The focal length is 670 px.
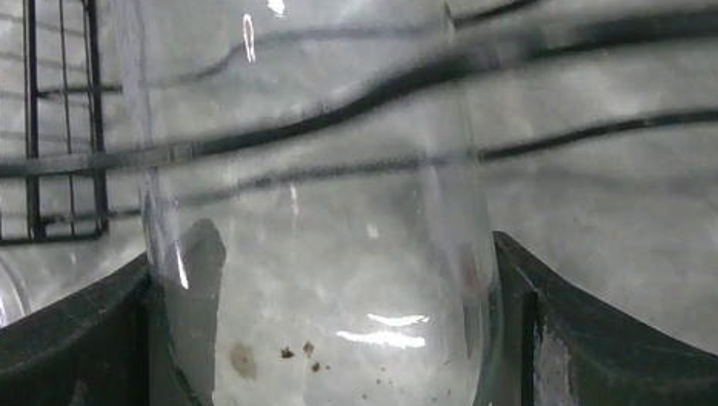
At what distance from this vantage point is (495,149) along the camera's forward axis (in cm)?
17.6

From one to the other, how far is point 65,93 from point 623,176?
194 mm

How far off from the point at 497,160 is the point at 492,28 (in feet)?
0.12

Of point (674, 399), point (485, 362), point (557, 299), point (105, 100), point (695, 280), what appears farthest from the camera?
point (105, 100)

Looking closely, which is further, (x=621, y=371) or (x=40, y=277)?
(x=40, y=277)

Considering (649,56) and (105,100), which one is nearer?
(649,56)

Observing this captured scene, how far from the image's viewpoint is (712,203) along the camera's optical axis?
15.3cm

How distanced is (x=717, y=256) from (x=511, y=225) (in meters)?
0.05

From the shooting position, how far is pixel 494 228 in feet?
0.58

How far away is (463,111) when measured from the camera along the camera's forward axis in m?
0.17

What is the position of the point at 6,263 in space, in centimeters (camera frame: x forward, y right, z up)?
(25.8, -13.4, -2.3)

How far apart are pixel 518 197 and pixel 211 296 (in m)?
0.09

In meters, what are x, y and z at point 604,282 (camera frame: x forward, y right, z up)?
(0.164, 0.061, -0.019)

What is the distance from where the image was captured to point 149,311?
4.24 inches

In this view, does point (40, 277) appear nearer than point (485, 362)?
No

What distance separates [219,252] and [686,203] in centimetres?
10.8

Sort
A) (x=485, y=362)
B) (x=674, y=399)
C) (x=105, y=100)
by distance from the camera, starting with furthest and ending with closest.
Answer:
(x=105, y=100) > (x=485, y=362) > (x=674, y=399)

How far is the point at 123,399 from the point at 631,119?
12.8 cm

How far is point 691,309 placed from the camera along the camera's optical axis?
156 millimetres

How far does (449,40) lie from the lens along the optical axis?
178 millimetres

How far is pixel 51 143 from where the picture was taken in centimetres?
24.6

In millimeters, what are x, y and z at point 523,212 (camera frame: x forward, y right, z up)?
(173, 43, -2)

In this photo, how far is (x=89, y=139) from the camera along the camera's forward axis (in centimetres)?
23.9
